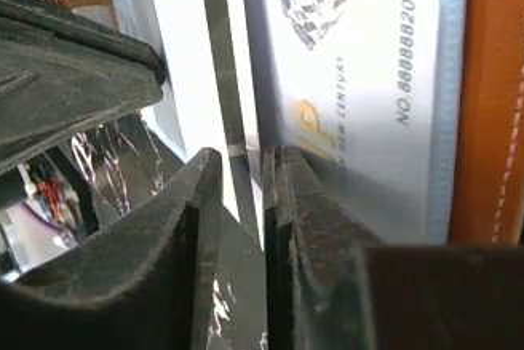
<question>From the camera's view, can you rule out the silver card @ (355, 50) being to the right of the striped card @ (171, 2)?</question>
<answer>No.</answer>
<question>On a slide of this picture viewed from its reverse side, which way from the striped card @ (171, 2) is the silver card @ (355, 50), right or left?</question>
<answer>Left.</answer>
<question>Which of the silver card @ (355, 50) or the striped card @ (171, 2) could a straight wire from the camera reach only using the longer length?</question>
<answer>The striped card.</answer>
